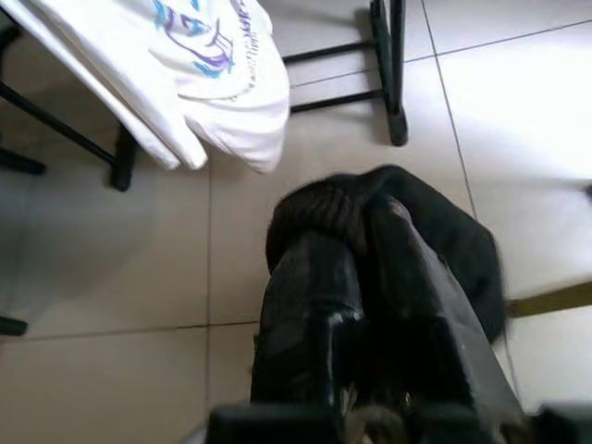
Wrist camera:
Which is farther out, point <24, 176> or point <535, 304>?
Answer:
point <24, 176>
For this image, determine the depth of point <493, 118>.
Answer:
about 26.4 inches
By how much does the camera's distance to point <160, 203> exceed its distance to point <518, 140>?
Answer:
about 6.9 inches
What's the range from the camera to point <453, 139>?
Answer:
about 26.7 inches
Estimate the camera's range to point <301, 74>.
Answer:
about 32.2 inches
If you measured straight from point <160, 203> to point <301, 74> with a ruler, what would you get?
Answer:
about 16.6 inches
